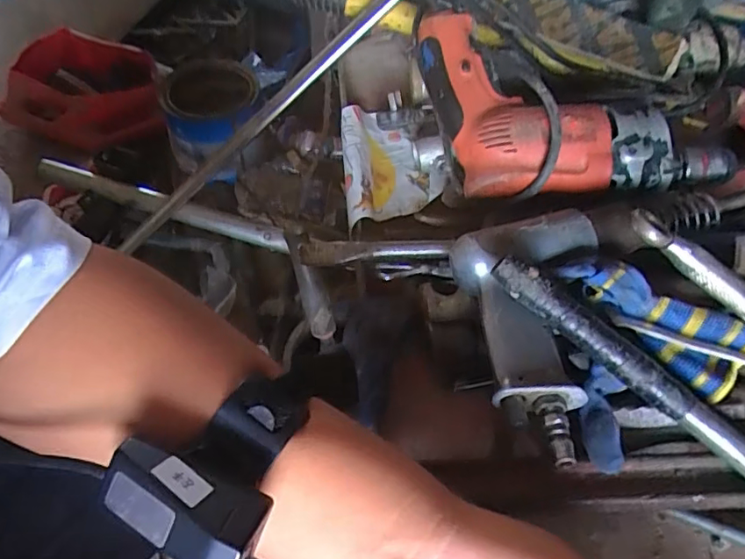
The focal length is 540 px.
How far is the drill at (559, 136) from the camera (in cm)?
47.0
